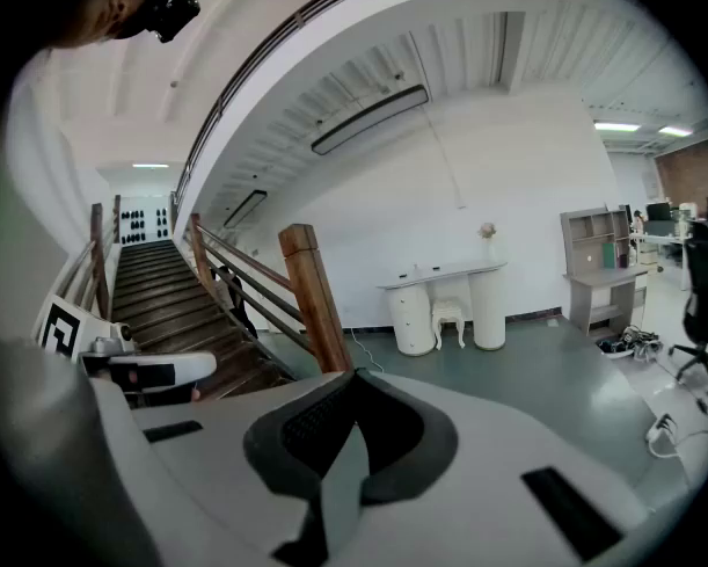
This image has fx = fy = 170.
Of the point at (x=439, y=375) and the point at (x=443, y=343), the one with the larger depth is the point at (x=443, y=343).
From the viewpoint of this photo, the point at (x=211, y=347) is 4.1 ft away.
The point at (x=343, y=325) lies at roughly 8.5 ft from the camera.
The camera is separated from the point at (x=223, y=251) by 12.7 ft.
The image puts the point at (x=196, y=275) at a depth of 6.3 ft.
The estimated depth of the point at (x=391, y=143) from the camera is 5.3 ft.
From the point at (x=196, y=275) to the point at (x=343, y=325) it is 7.3 ft.
